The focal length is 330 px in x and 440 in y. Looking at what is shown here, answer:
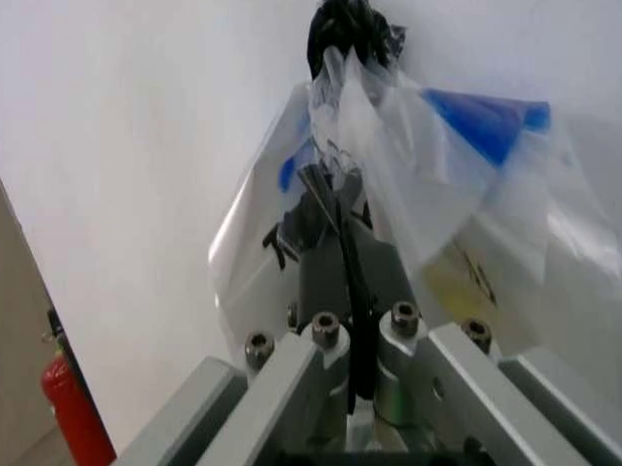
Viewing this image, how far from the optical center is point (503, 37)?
0.248 m

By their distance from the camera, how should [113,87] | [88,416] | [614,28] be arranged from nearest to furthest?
[614,28] < [113,87] < [88,416]

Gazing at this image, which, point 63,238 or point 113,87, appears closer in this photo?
point 113,87

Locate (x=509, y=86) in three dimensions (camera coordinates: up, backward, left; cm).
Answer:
(8.6, -25.4, -15.5)

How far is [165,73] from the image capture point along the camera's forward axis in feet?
1.330

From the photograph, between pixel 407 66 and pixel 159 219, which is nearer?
pixel 407 66

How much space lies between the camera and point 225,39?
0.356 metres

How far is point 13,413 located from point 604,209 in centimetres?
223.3

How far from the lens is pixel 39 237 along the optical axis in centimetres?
66.2

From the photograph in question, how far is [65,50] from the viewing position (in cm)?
47.9

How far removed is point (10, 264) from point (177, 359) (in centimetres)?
174.9

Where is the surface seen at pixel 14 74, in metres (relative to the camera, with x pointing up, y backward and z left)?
(0.206, -0.552, 0.514)

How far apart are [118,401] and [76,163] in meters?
0.389

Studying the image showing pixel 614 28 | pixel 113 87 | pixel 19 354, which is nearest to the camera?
pixel 614 28

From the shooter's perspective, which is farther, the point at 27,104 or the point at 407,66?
the point at 27,104

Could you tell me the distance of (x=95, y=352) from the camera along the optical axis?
676 millimetres

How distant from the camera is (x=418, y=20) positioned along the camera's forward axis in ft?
0.888

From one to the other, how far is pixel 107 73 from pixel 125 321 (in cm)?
32.7

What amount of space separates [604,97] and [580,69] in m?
0.022

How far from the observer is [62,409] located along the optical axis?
2.454 ft

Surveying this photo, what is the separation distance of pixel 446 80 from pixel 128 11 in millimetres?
388

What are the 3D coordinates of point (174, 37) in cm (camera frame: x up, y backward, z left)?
(17.6, -38.6, 16.4)

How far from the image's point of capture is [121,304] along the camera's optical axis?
0.584 m
